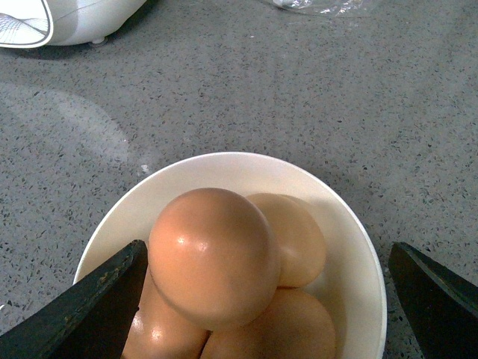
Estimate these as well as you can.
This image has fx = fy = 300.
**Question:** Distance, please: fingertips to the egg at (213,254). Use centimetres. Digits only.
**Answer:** 2.4

